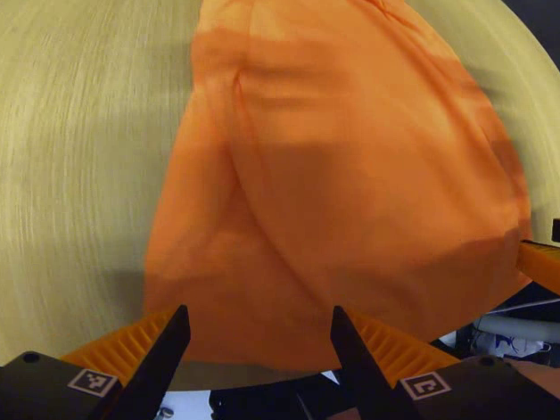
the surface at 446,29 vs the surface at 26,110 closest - the surface at 26,110
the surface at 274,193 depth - 188 mm
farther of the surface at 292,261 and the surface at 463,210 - the surface at 463,210
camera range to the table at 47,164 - 160 mm
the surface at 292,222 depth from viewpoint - 187 mm
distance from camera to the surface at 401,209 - 199 mm
